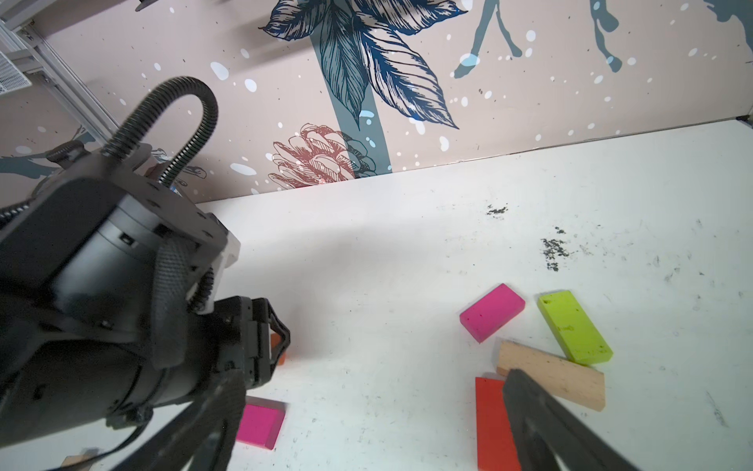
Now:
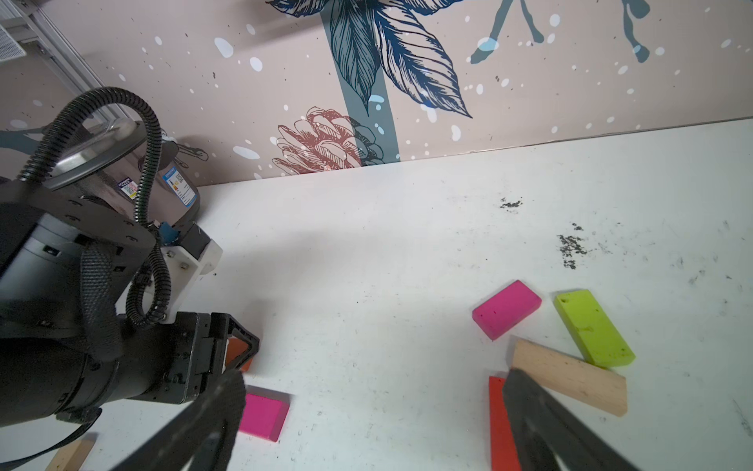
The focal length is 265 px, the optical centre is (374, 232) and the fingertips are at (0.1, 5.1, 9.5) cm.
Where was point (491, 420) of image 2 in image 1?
[477, 419]
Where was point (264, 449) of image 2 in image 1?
[260, 457]
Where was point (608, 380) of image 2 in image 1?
[587, 376]
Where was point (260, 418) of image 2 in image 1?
[257, 427]
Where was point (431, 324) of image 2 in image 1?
[421, 329]
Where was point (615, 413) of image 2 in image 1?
[594, 408]
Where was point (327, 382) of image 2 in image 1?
[321, 389]
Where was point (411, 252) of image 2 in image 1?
[402, 260]
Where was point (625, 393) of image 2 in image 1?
[603, 388]
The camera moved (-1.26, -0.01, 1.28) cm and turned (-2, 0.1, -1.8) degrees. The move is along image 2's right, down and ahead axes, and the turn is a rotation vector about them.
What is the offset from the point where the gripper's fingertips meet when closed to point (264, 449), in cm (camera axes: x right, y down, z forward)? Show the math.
In image 1: (260, 457)
Lens distortion: small
Without the rotation = (260, 457) rotated by (2, -0.1, 1.8) degrees = (256, 438)
Shift in y = 438 - 449 = -11 px
Pixels from centre = 438 - 232 = 206 px
Depth = (focal length × move down - pixels from centre × move ahead) / shift = (265 × (-0.01) - 206 × 1.28) / (-11) = (-2.65 - 263.68) / (-11) = -266.33 / (-11) = 24.2 cm
Right of the camera ≈ -10.1 cm
Down from the camera ≈ 18.5 cm
Offset = (right, down, depth) - fingertips = (-10.1, 18.5, 24.2) - (0.1, 5.1, 9.5) = (-10.2, 13.4, 14.7) cm
Would closing now pinch that exact spot? no
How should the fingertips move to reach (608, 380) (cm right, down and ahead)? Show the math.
In image 1: (587, 376)
Lens distortion: small
Without the rotation = (587, 376) rotated by (2, -0.1, 1.8) degrees = (578, 370)
Shift in x = 578 - 608 = -30 px
Pixels from centre = 578 - 374 = 204 px
Depth = (focal length × move right - pixels from centre × move ahead) / shift = (265 × (-1.26) - 204 × 1.28) / (-30) = (-333.9 - 261.12) / (-30) = -595.02 / (-30) = 19.8 cm
Right of the camera ≈ 17.6 cm
Down from the camera ≈ 10.3 cm
Offset = (right, down, depth) - fingertips = (17.6, 10.3, 19.8) - (0.1, 5.1, 9.5) = (17.5, 5.2, 10.3) cm
Would closing now pinch that exact spot? no
